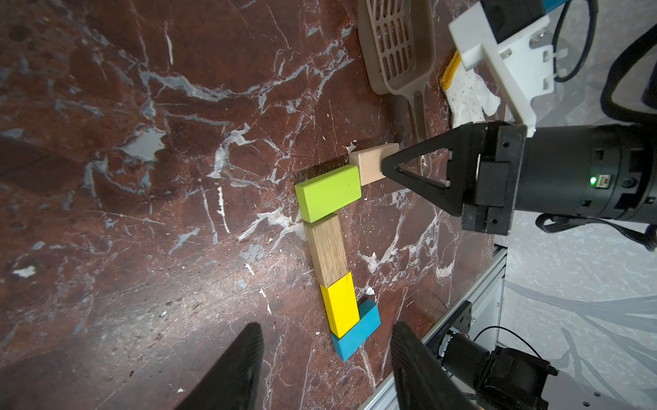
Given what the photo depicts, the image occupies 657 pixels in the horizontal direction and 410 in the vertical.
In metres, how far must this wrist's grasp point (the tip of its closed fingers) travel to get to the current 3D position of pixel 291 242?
0.11

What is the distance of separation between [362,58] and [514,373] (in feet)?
1.41

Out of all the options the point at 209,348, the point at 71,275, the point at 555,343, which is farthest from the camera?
the point at 555,343

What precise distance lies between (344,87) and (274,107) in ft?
0.23

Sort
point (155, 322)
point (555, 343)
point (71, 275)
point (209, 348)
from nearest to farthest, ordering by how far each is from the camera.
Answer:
point (71, 275) → point (155, 322) → point (209, 348) → point (555, 343)

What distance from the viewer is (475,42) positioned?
0.505 ft

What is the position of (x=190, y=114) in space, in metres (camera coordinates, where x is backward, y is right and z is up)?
(-0.141, -0.084, 0.052)

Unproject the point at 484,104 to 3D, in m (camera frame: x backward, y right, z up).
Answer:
(-0.367, 0.251, 0.149)

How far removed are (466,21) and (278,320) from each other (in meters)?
0.26

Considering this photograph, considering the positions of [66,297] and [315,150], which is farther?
[315,150]

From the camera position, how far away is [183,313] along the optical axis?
0.16 metres

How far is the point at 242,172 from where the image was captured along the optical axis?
0.17 metres

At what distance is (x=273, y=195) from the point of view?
0.598ft

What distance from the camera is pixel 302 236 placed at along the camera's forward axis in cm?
20.5

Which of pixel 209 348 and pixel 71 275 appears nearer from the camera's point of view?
pixel 71 275

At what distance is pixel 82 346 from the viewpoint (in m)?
0.13

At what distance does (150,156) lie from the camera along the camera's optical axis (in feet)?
0.43

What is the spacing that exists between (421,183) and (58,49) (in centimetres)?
23.6

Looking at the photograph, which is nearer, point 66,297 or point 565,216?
point 66,297

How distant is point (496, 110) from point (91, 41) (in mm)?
523

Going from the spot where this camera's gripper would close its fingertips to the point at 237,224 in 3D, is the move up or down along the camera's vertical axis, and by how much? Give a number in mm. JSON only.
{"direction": "up", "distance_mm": 36}

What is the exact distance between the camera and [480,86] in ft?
1.11

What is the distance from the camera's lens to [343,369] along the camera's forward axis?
0.27 m

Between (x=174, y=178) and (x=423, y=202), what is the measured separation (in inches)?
11.32

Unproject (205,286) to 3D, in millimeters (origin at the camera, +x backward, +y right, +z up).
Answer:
(-162, -86, -54)

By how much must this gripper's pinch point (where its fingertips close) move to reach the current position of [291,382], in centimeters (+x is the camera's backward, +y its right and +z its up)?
(-12.9, -3.4, -11.3)

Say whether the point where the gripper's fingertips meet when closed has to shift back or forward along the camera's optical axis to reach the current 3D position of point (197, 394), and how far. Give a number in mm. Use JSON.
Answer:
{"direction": "back", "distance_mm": 34}
